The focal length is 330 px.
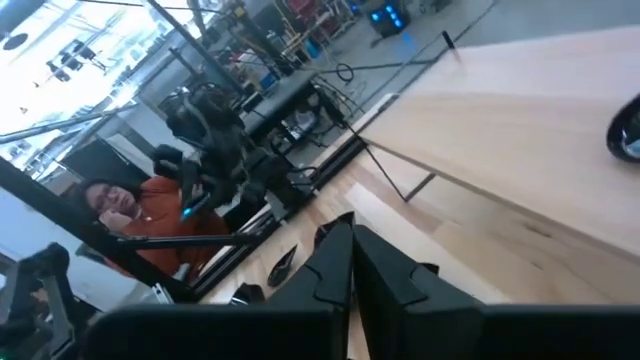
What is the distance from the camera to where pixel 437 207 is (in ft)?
1.617

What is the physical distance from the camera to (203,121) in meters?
0.559

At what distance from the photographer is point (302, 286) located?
6.5 centimetres

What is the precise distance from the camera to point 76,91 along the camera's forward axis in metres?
3.881

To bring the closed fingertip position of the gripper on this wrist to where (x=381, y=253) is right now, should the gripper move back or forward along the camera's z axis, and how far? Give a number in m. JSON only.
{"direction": "back", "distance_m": 0.027}

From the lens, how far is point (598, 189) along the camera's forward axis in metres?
0.183

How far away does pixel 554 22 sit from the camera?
2.346m

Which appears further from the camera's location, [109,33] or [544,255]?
[109,33]

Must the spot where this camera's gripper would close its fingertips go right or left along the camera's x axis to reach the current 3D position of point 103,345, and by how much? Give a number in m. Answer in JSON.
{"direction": "left", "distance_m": 0.035}

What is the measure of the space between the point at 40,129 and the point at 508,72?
4999 millimetres

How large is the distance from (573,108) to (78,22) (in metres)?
4.909

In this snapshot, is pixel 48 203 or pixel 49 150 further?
pixel 49 150

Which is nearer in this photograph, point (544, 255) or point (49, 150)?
point (544, 255)

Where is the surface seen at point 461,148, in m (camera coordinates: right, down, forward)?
(0.126, -0.031, 0.287)

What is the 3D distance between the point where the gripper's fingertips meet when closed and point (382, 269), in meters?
0.036

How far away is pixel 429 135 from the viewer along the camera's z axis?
334mm

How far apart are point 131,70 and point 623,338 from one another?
483.6 cm

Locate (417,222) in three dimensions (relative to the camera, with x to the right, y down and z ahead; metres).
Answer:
(0.151, 0.060, 0.500)

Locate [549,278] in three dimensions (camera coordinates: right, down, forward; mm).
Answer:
(223, 92, 312)

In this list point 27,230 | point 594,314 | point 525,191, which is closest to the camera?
point 594,314

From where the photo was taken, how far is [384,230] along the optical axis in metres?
0.539

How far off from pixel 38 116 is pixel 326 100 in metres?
3.973

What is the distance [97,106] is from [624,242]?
193.44 inches

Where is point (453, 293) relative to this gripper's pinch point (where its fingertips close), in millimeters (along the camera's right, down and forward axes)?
(15, 3, -47)

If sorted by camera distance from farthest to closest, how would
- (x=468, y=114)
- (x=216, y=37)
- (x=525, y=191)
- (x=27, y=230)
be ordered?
1. (x=27, y=230)
2. (x=216, y=37)
3. (x=468, y=114)
4. (x=525, y=191)

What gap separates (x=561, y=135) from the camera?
0.227 m

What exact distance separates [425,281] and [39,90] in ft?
16.634
